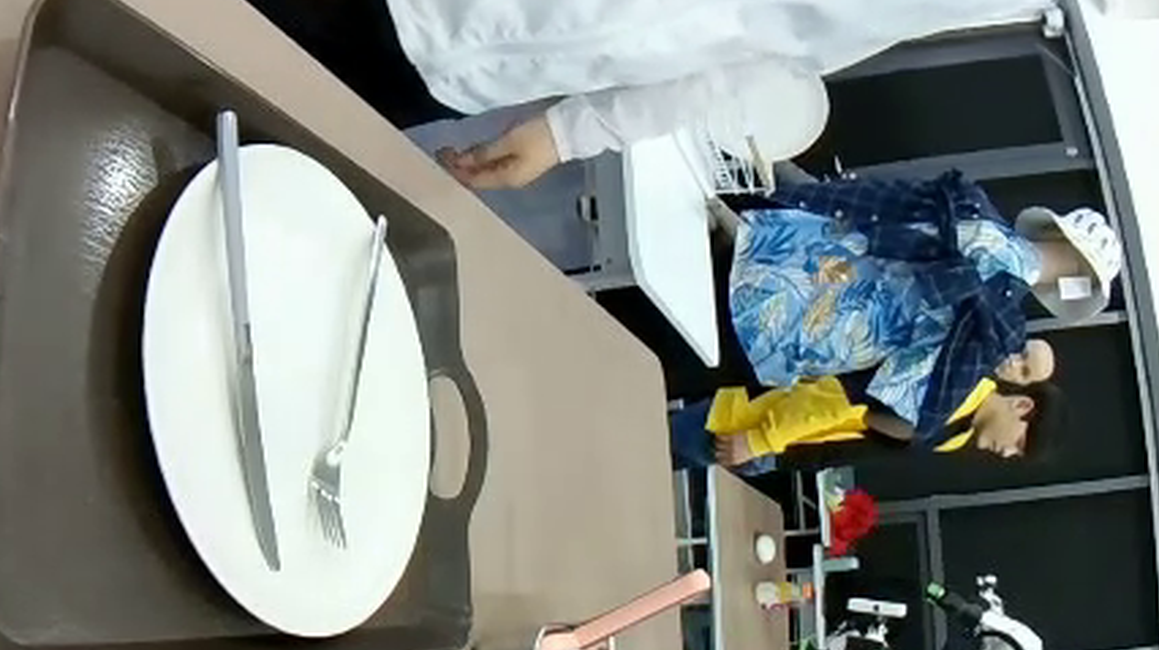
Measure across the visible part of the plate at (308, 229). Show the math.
True span ≈ 25.1 cm
Edge pixels: (246, 147), (327, 636)
Apparent span = √((327 − 246)² + (636 − 147)²) = 496 px
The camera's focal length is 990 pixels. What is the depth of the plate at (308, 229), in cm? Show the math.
Depth = focal length × true span ÷ apparent span = 990 × 25.1 ÷ 496 = 50.1 cm
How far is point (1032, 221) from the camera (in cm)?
198.8
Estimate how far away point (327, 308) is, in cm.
53.9
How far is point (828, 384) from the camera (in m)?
2.118
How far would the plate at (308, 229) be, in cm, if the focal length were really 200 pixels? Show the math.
Depth = focal length × true span ÷ apparent span = 200 × 25.1 ÷ 496 = 10.1 cm
